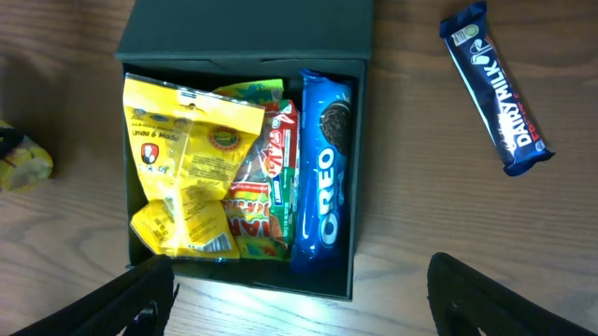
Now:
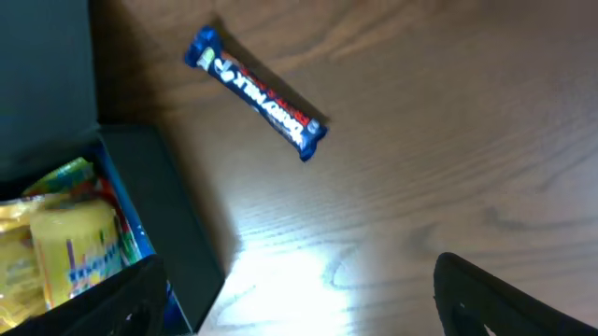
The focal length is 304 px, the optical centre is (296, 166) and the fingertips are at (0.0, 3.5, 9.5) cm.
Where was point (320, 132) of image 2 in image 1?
[544, 154]
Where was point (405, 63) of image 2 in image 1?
out of view
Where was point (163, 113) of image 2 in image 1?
[376, 70]
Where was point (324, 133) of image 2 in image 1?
[549, 157]
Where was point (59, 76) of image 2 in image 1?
out of view
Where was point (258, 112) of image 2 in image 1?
[475, 107]
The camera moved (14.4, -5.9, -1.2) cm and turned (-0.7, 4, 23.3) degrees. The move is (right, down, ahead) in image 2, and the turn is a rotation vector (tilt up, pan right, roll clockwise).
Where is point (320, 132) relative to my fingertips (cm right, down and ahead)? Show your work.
Match in image 1: (544, 154)
Lens distortion: small
With the camera's turn undone = (544, 154) rotated by (0.7, -4, -23.3) degrees = (488, 63)
Shift in x = 488 - 320 = 168 px
Pixels from centre = 488 - 296 = 192 px
Depth = (focal length × move right - pixels from centre × move ahead) / shift = (304 × 14.4 - 192 × (-1.2)) / 168 = (4377.6 - (-230.4)) / 168 = 4608 / 168 = 27.4 cm
Right of the camera = (x - centre x) × depth / focal length = (320 - 296) × 27.4 / 304 = 2.2 cm
Down from the camera = (y - centre y) × depth / focal length = (132 - 166) × 27.4 / 304 = -3.1 cm
Offset = (right, down, depth) - fingertips = (2.2, -3.1, 27.4) - (0.0, 3.5, 9.5) = (2.2, -6.6, 17.9) cm
Between the fingers? no
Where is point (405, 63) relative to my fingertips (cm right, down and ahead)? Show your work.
Match in image 1: out of view, so can't triangulate
Depth ≈ 27.3 cm
Right of the camera = (x - centre x) × depth / focal length = (405 - 296) × 27.3 / 304 = 9.8 cm
Down from the camera = (y - centre y) × depth / focal length = (63 - 166) × 27.3 / 304 = -9.2 cm
Offset = (right, down, depth) - fingertips = (9.8, -9.2, 27.3) - (0.0, 3.5, 9.5) = (9.8, -12.7, 17.8) cm
Between the fingers? no
